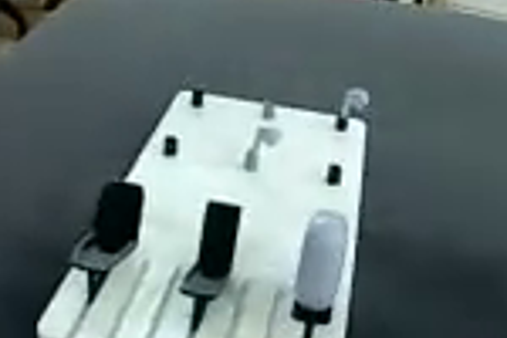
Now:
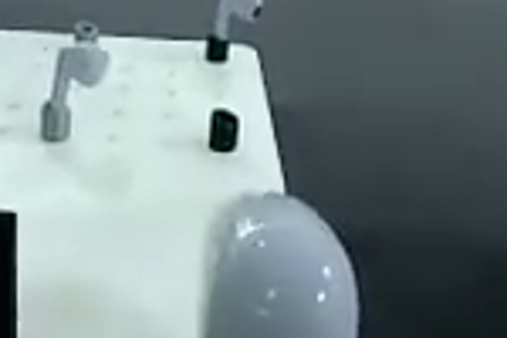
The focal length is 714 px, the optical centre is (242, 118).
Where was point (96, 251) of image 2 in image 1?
[267, 226]
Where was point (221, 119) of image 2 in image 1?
[333, 168]
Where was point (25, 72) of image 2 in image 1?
[236, 129]
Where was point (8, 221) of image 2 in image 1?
[238, 209]
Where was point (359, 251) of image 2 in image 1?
[388, 241]
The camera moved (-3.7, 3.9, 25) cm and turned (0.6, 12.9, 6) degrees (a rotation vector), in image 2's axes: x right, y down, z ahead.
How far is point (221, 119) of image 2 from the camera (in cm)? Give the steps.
In image 1: (333, 168)
Lens distortion: small
Without the rotation = (333, 168) rotated by (-0.6, -12.9, -6) degrees = (177, 174)
Disparity in y = 174 − 119 = 55 px
Pixels from centre = 174 − 118 = 56 px
Depth = (focal length × move down − pixels from centre × move ahead) ÷ disparity = (714 × 3.9 − 56 × 25) ÷ 55 = (2784.6 − 1400) ÷ 55 = 1384.6 ÷ 55 = 25.2 cm
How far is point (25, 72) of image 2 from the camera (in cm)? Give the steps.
In image 1: (236, 129)
Lens distortion: too large to triangulate
Depth ≈ 29.6 cm
